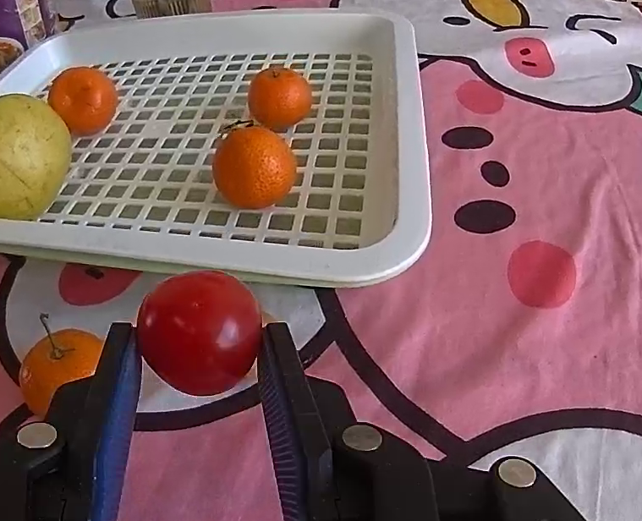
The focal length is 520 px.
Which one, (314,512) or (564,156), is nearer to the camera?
(314,512)

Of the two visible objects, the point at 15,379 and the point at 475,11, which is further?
the point at 475,11

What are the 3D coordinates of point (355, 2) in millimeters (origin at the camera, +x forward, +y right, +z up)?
(456, 43, 243)

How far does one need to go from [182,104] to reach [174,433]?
22.4 centimetres

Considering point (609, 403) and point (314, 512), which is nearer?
point (314, 512)

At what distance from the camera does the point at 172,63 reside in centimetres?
36.7

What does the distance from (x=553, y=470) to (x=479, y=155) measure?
180mm

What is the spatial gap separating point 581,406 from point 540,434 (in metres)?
0.02

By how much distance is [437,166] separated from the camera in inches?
11.14

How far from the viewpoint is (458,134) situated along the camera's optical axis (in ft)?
0.99

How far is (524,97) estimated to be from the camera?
1.071 ft

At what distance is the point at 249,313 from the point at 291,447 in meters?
0.04

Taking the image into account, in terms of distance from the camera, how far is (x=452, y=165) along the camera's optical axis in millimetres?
282

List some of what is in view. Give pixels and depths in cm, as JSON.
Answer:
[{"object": "tomato", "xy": [200, 331], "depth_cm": 11.0}]

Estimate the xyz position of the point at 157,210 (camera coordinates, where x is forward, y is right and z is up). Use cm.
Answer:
(25.1, -8.1, 2.5)

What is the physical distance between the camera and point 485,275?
23.0 cm

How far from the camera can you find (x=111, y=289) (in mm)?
231

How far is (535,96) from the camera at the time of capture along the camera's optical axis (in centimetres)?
32.8
